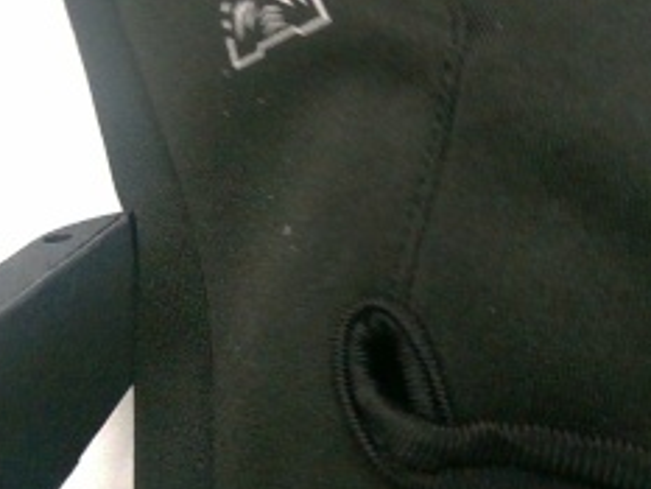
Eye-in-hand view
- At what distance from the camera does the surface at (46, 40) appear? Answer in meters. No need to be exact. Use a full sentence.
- The surface at (46, 40) has a depth from the camera of 0.11 meters.
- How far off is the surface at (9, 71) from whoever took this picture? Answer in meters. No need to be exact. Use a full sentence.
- The camera is separated from the surface at (9, 71) by 0.13 meters.
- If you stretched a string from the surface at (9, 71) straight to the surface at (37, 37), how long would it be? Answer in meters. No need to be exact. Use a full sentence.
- The direct distance between the surface at (9, 71) and the surface at (37, 37) works out to 0.02 meters.
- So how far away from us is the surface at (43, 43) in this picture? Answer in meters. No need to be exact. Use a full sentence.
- Along the camera's viewing axis, the surface at (43, 43) is 0.11 meters out.
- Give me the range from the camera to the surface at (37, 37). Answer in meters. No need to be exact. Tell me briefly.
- The surface at (37, 37) sits 0.12 meters from the camera.
